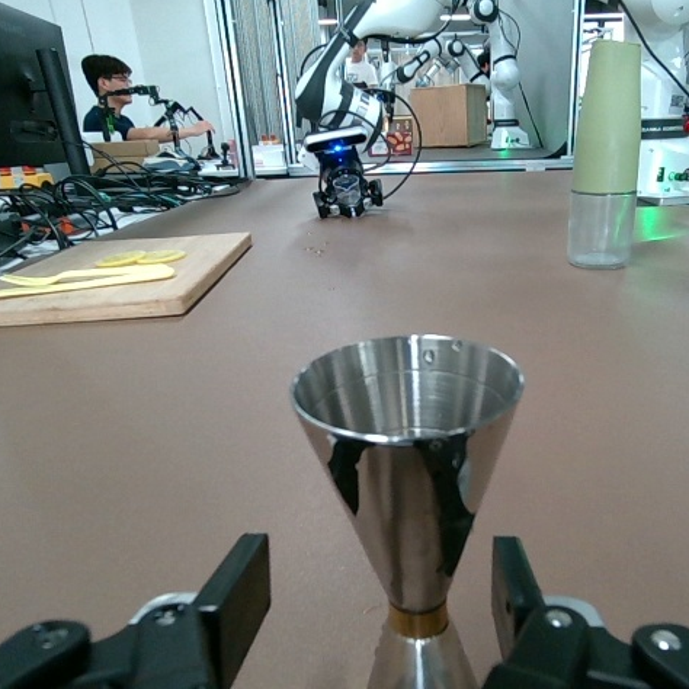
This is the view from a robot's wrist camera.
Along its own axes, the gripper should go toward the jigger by 1 cm right and 5 cm up.
